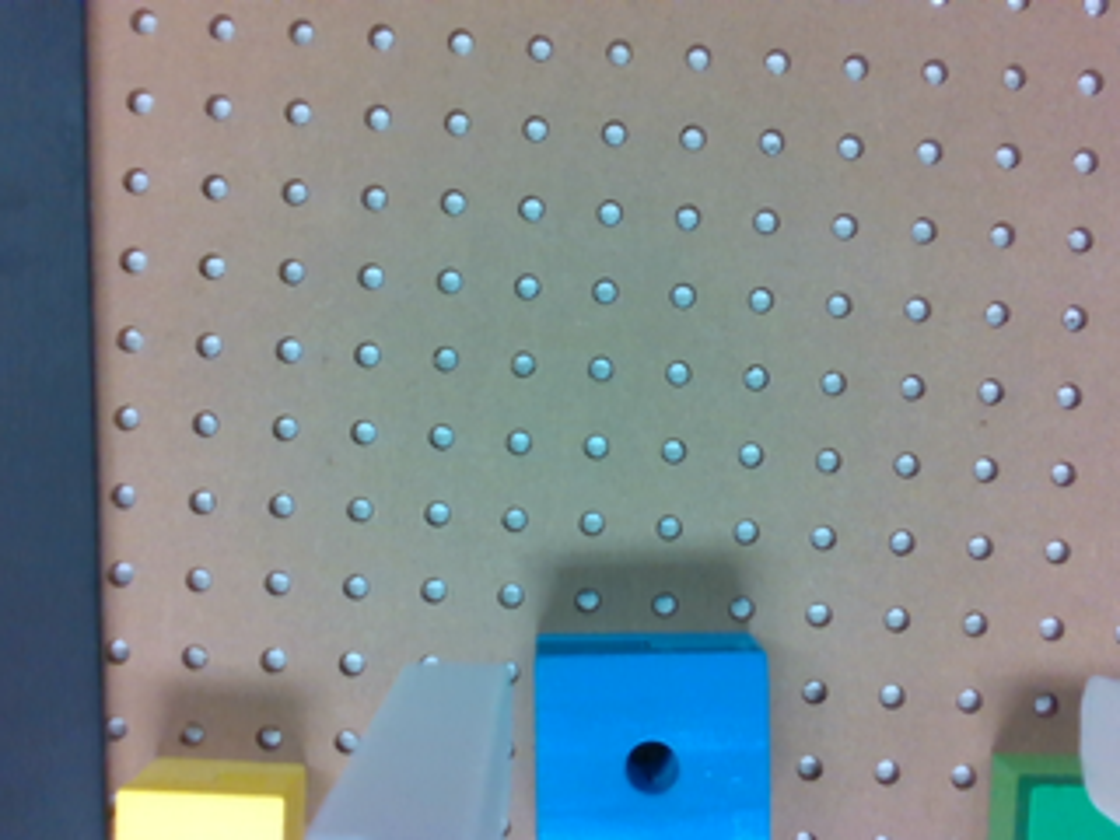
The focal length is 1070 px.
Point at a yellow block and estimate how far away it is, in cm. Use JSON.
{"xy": [208, 799], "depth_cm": 32.3}
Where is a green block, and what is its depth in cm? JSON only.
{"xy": [1055, 799], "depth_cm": 32.5}
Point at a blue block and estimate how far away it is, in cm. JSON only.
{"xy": [652, 726], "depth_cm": 32.1}
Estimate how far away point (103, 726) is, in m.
0.350
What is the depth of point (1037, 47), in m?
0.347
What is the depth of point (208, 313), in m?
0.347
